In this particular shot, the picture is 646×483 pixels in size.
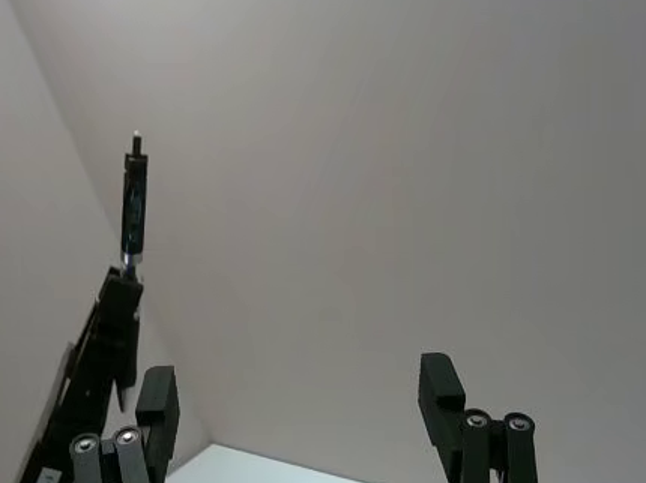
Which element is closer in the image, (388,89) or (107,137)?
(388,89)

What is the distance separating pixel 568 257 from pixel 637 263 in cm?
4.3

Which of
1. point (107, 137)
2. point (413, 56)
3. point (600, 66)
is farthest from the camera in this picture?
point (107, 137)

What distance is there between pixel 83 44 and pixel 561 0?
639 millimetres

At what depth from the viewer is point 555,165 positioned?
1.287 ft

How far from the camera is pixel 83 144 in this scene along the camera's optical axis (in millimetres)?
878

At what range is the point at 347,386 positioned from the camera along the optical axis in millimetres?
640

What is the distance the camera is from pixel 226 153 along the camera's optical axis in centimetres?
63.8

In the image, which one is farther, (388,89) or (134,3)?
(134,3)

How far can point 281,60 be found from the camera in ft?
1.762

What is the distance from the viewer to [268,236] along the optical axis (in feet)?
2.089

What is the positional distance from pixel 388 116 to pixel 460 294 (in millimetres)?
155

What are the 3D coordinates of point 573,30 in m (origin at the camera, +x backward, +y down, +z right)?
(-0.353, -0.126, 0.149)

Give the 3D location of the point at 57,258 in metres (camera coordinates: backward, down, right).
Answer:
(-0.871, 0.026, -0.400)

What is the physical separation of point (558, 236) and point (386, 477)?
1.206 feet

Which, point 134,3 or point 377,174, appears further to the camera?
point 134,3

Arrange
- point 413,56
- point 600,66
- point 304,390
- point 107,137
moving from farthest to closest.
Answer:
point 107,137
point 304,390
point 413,56
point 600,66

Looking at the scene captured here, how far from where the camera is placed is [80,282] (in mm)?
893

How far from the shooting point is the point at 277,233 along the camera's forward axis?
625 millimetres

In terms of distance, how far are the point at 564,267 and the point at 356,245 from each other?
0.187 meters

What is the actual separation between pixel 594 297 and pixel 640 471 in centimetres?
13.6

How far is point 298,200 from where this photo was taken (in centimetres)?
58.2

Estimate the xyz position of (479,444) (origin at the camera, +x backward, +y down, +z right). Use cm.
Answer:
(-13.4, 4.4, 3.4)
